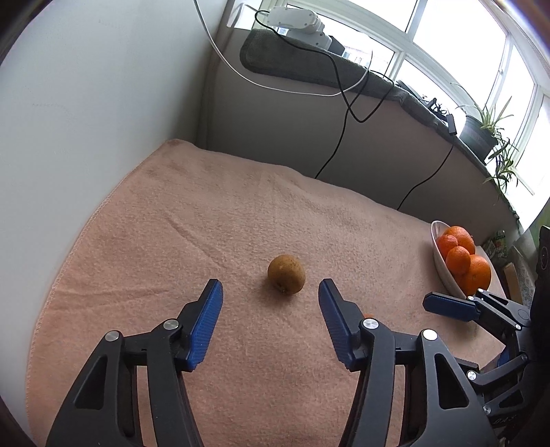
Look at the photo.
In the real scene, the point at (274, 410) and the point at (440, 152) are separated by 57 centimeters, point to point.
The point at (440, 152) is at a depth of 36 centimeters.
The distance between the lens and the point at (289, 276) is 14 centimeters.
